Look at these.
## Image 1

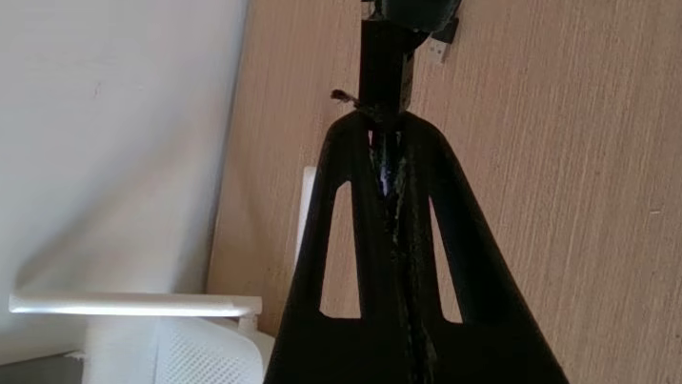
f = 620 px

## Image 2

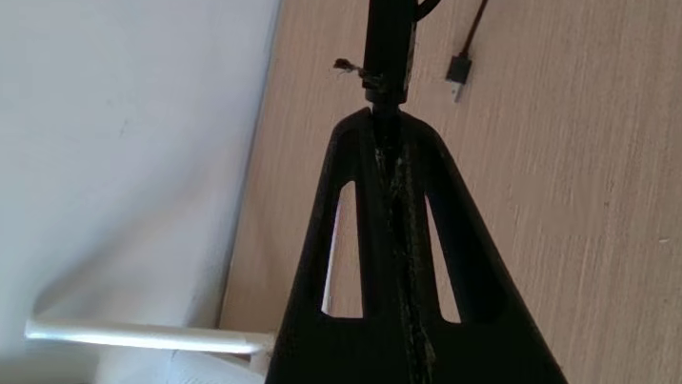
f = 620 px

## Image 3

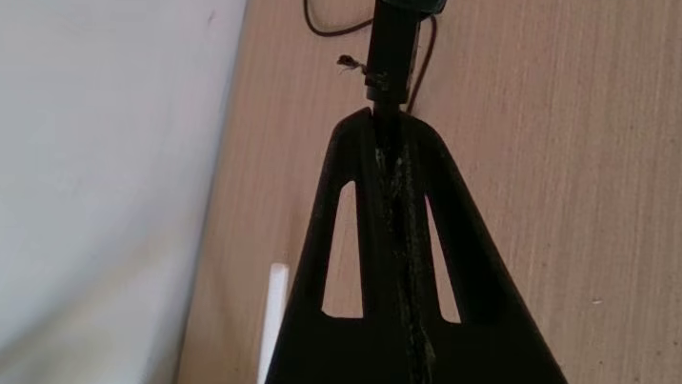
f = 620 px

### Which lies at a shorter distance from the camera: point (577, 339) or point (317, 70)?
Point (577, 339)

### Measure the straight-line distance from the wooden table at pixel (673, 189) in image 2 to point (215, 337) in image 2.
11.7 inches

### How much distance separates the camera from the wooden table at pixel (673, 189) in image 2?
11.8 inches

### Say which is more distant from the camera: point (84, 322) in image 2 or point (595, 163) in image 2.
Point (84, 322) in image 2

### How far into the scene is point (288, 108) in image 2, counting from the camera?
19.0 inches

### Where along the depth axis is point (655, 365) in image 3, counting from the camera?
11.4 inches

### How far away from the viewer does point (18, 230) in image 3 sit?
16.2 inches

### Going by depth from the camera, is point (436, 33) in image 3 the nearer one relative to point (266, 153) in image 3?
Yes

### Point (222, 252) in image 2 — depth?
19.9 inches

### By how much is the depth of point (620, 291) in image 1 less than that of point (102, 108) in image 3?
5.5 inches

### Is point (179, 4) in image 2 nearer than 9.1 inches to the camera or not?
No

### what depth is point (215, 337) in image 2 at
17.0 inches

